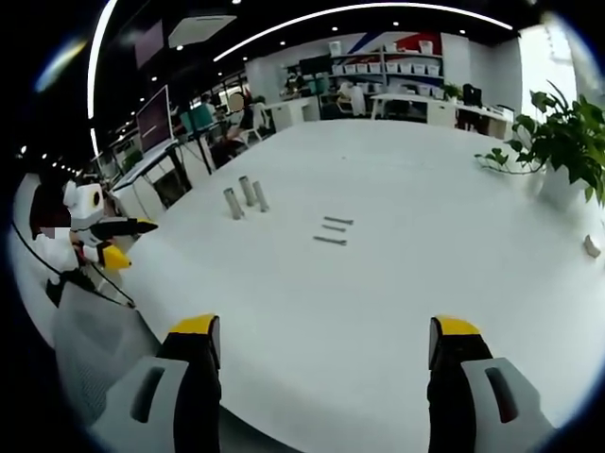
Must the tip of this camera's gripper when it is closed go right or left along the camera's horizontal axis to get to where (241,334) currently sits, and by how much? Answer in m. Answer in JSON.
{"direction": "left", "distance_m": 0.092}

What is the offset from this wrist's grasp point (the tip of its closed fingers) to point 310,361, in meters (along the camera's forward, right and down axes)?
(0.046, -0.009, 0.072)

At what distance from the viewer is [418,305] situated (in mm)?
196

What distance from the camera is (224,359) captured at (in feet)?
0.59

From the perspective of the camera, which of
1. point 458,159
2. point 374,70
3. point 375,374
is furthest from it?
point 374,70

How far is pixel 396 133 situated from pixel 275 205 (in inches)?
23.84

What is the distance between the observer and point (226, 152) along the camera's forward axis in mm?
2166

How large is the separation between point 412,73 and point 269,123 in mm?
3699

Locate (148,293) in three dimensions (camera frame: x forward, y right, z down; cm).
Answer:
(26.5, -31.5, 12.0)

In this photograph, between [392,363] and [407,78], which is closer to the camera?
[392,363]

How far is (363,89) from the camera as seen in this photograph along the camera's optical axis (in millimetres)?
4120

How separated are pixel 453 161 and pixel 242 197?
1.927 feet

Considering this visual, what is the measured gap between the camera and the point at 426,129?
0.72m

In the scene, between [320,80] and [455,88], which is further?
[320,80]

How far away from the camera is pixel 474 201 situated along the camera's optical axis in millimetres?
310

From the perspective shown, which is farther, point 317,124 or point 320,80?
point 320,80

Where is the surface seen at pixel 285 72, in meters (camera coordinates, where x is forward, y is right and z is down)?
(4.327, -0.837, -4.523)

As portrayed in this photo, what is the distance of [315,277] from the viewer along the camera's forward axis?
253 mm

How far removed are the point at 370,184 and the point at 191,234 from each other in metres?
0.41

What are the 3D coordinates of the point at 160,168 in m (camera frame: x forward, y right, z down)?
(1.495, -1.568, -0.628)

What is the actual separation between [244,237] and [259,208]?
0.294 feet

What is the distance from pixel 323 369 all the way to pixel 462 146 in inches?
31.43

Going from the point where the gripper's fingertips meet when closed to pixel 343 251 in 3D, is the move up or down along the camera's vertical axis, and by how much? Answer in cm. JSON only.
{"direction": "up", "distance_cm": 3.2}

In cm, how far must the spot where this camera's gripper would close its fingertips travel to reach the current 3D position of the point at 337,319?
9.0

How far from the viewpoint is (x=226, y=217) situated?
15.92 inches

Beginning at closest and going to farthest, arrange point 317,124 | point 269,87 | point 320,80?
1. point 317,124
2. point 320,80
3. point 269,87

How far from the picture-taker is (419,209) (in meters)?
0.32
